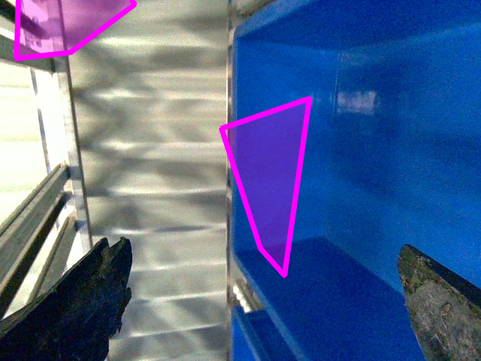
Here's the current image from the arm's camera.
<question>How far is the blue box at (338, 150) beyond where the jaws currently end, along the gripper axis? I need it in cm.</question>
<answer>37.6 centimeters</answer>
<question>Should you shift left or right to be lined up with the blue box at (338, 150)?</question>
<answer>right</answer>
